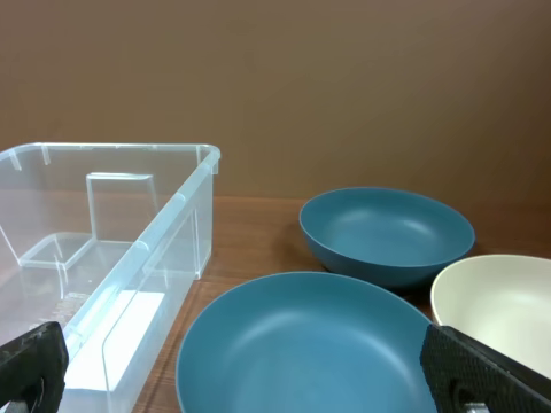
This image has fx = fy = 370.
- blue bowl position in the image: (x=303, y=344)
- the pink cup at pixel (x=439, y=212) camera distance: Not in this picture.
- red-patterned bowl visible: No.
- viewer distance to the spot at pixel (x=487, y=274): 38.0 centimeters.
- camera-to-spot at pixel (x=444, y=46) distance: 51.4 centimeters.
